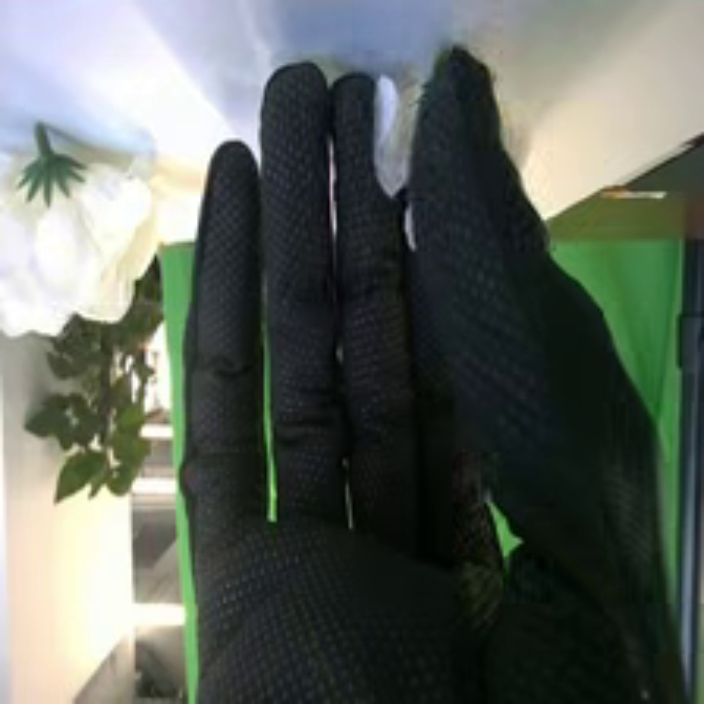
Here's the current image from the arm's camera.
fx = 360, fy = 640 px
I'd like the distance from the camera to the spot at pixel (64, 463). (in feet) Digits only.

8.4

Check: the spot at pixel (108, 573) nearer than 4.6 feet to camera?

Nope

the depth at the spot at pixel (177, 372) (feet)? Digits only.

4.1

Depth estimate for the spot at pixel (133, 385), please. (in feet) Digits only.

9.0

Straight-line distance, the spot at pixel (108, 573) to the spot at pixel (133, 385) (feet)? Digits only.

3.3

